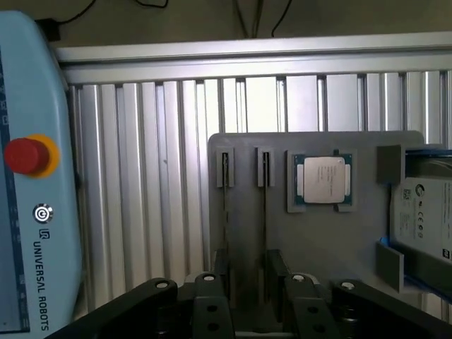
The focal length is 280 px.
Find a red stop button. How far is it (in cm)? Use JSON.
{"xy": [27, 157], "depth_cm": 21.6}
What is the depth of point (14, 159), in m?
0.216
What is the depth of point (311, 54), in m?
0.273
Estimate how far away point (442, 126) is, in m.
0.275
